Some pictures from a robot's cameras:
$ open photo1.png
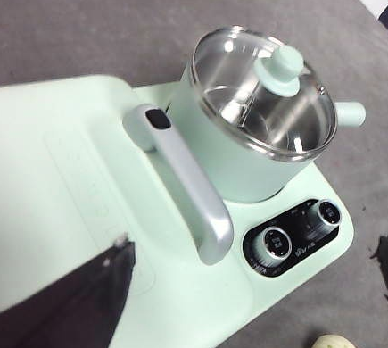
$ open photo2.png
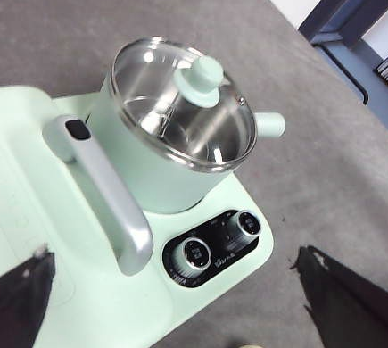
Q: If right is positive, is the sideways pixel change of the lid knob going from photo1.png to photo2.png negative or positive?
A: negative
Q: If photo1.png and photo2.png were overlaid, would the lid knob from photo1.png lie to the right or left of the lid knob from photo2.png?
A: right
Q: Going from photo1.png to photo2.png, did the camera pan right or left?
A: right
